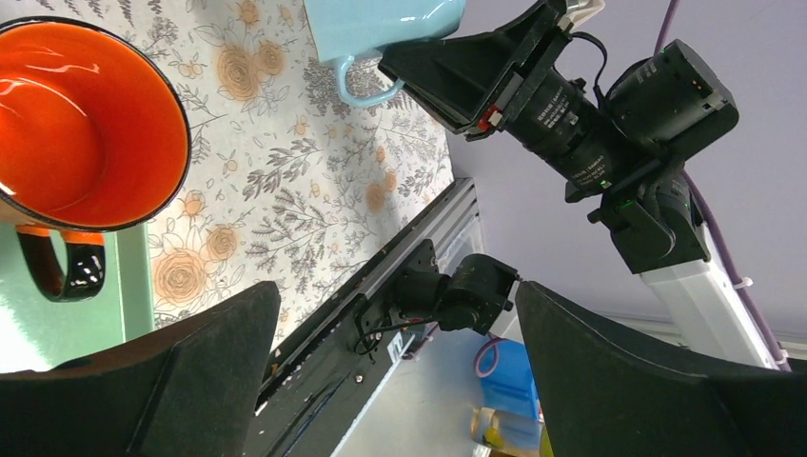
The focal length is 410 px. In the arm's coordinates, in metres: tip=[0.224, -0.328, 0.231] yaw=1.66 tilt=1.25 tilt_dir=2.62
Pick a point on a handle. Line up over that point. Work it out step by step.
Handle: at (76, 286)
Where the gripper would land: (108, 264)
Offset right in the image ≈ -0.045 m
Offset up in the image ≈ -0.005 m
Image right, in the arm's axes = (cos(yaw), sin(yaw)) = (cos(1.66), sin(1.66)) = (-0.089, 0.996)
Image up, in the arm's axes = (-sin(yaw), cos(yaw)) = (-0.996, -0.089)
Move = offset right × image right + offset up × image up = -0.045 × (-0.089, 0.996) + (-0.005) × (-0.996, -0.089) = (0.009, -0.044) m
Target = tip + move = (0.224, -0.328) + (0.009, -0.044) = (0.233, -0.372) m
Length of the move = √(0.009² + (-0.044)²) = 0.045 m
Lined up to begin with (within 0.02 m)? 0.045 ≥ 0.02, so no
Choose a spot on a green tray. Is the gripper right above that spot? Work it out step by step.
Green tray: at (51, 332)
Where the gripper would land: (108, 264)
Offset right in the image ≈ -0.028 m
Offset up in the image ≈ -0.039 m
Image right, in the arm's axes = (cos(yaw), sin(yaw)) = (cos(1.66), sin(1.66)) = (-0.089, 0.996)
Image up, in the arm's axes = (-sin(yaw), cos(yaw)) = (-0.996, -0.089)
Move = offset right × image right + offset up × image up = -0.028 × (-0.089, 0.996) + (-0.039) × (-0.996, -0.089) = (0.041, -0.024) m
Target = tip + move = (0.224, -0.328) + (0.041, -0.024) = (0.265, -0.352) m
Length of the move = √(0.041² + (-0.024)²) = 0.048 m
Lined up (within 0.02 m)? 0.048 ≥ 0.02, so no
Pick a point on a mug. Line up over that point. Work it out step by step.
Mug: at (93, 121)
Where the gripper would land: (108, 264)
Offset right in the image ≈ -0.016 m
Offset up in the image ≈ 0.085 m
Image right, in the arm's axes = (cos(yaw), sin(yaw)) = (cos(1.66), sin(1.66)) = (-0.089, 0.996)
Image up, in the arm's axes = (-sin(yaw), cos(yaw)) = (-0.996, -0.089)
Move = offset right × image right + offset up × image up = -0.016 × (-0.089, 0.996) + 0.085 × (-0.996, -0.089) = (-0.083, -0.024) m
Target = tip + move = (0.224, -0.328) + (-0.083, -0.024) = (0.141, -0.352) m
Length of the move = √((-0.083)² + (-0.024)²) = 0.086 m
Lined up to begin with (within 0.02 m)? 0.086 ≥ 0.02, so no
